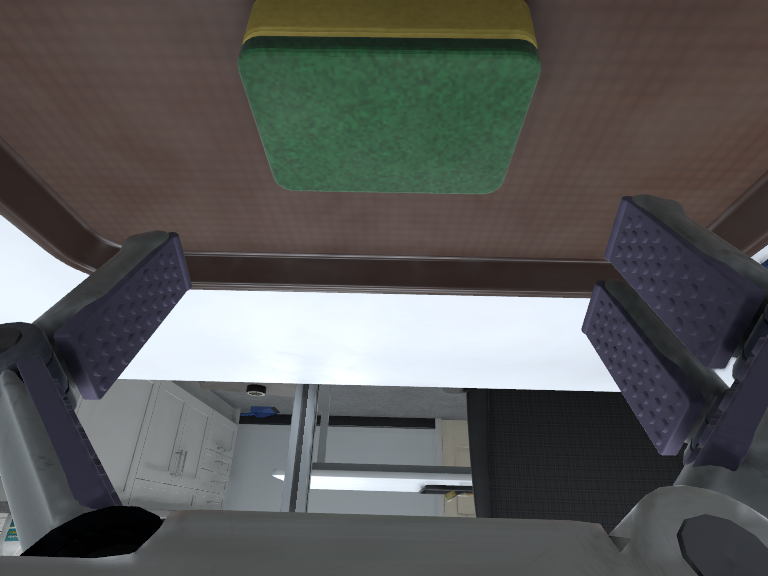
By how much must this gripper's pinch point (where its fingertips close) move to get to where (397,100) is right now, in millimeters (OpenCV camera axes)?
(2, -55, 17)

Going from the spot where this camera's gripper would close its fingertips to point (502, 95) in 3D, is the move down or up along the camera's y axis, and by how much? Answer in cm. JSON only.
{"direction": "up", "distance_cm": 5.5}

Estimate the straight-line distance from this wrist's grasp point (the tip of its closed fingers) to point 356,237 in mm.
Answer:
147

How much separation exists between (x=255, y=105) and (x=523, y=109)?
0.090 m

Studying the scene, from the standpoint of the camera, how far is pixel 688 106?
184 millimetres

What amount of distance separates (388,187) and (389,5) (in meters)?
0.065

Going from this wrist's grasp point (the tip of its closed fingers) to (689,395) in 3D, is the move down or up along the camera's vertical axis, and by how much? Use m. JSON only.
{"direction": "down", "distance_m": 0.029}

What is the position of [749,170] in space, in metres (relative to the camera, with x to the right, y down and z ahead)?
(0.177, -0.057, 0.215)

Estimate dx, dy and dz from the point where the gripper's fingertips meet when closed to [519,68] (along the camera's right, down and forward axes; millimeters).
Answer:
(39, -60, 5)

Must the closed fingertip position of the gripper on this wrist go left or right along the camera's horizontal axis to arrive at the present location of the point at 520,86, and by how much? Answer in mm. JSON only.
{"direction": "right", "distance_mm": 41}

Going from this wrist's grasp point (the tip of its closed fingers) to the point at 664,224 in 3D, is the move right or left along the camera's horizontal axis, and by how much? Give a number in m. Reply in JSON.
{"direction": "right", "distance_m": 0.062}

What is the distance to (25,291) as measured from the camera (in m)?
0.361

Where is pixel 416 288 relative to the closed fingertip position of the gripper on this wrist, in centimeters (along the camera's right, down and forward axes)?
(1.9, 0.8, 16.2)

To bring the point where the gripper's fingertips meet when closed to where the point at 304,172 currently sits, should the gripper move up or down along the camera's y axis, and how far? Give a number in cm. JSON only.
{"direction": "up", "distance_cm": 3.9}

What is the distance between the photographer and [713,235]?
9.7cm

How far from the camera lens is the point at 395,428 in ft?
13.854

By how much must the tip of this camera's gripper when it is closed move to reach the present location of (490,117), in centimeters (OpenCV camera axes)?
(3.4, -5.1, 2.2)

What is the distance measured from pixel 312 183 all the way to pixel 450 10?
0.080 meters

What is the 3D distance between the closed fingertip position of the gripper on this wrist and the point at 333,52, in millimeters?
66

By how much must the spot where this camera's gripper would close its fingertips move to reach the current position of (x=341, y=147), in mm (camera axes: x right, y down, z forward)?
(-18, -45, 36)
